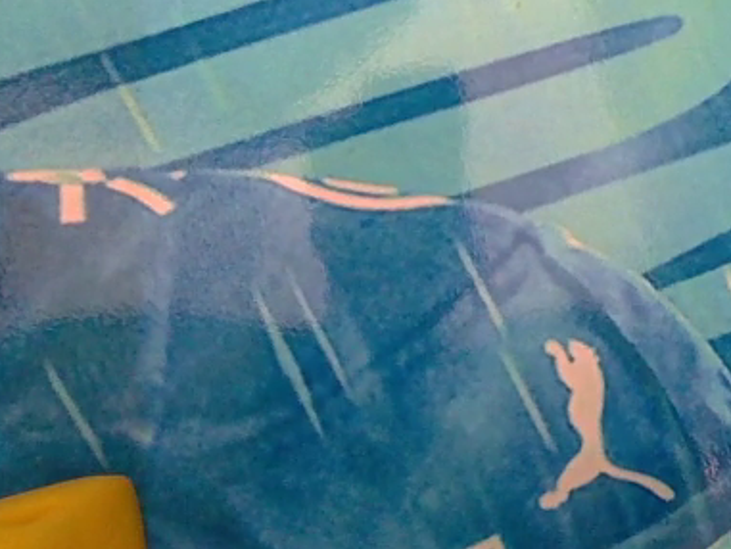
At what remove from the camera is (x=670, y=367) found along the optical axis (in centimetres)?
9.9

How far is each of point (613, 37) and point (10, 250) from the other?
0.078m

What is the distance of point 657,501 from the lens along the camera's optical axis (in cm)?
10.2

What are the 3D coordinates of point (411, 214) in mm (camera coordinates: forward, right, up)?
(93, 6, 8)

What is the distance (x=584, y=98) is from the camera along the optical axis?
0.304 feet

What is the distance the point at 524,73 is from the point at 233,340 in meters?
0.049

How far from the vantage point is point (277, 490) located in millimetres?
97

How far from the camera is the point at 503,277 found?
0.095 m

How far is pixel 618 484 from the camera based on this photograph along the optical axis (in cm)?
10.1

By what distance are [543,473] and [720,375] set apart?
28 millimetres

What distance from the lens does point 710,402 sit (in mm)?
101

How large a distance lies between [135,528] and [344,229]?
44 mm

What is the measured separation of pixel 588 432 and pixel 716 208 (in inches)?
1.36

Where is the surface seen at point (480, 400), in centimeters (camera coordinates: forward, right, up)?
(9.8, 1.5, -1.6)

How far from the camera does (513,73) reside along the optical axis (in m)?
0.092

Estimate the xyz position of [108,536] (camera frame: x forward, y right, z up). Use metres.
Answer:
(0.088, -0.028, -0.029)

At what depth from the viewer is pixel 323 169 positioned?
92 mm
